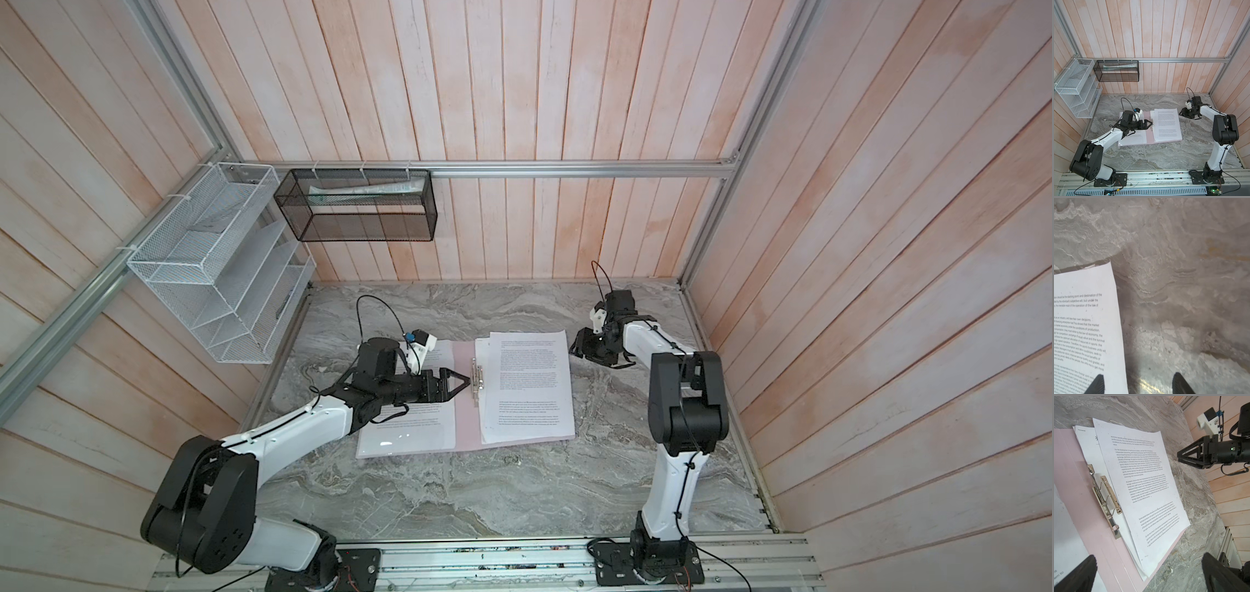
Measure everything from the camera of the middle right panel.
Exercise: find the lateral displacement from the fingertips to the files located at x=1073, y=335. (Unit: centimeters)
It comes to 8.5 centimeters left.
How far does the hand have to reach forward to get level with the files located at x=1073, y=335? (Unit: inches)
3.2 inches from the fingertips.
